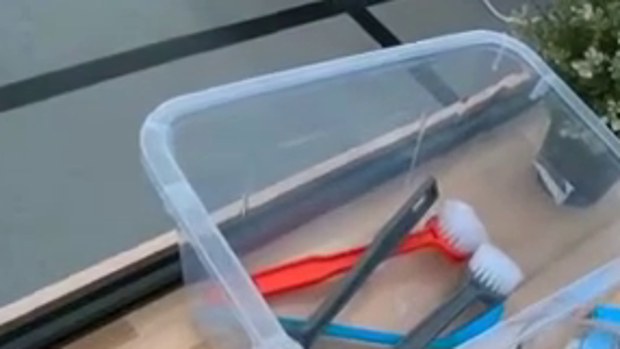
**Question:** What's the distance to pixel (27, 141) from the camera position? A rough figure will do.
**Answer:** 1.65 m.

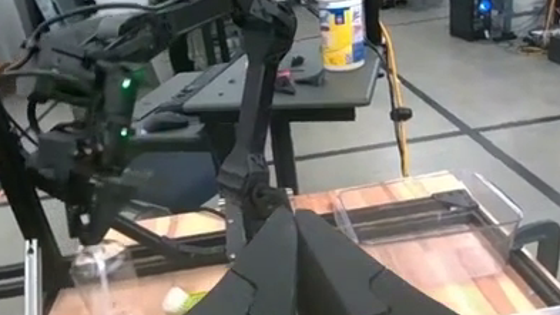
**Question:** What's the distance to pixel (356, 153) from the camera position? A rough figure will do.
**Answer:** 2.94 m.

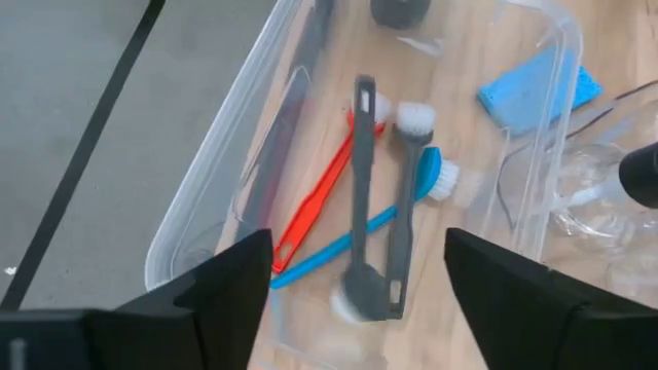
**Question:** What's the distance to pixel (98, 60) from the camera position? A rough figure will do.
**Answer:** 1.46 m.

